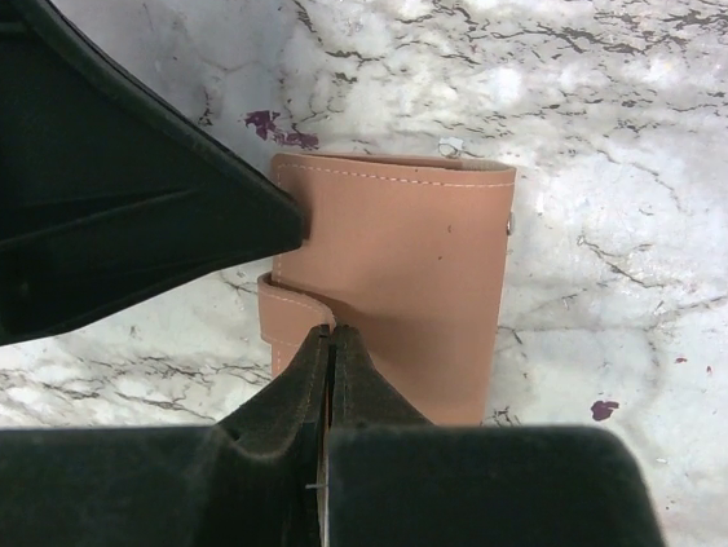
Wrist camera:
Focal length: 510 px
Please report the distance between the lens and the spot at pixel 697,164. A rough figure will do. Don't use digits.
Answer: fourteen centimetres
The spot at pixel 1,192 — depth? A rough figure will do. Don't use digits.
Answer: ten centimetres
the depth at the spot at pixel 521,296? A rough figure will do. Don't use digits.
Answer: seventeen centimetres
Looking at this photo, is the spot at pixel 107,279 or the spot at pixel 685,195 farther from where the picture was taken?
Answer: the spot at pixel 685,195
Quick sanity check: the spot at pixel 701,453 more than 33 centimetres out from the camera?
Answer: no
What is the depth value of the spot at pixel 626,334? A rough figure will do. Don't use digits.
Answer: seventeen centimetres
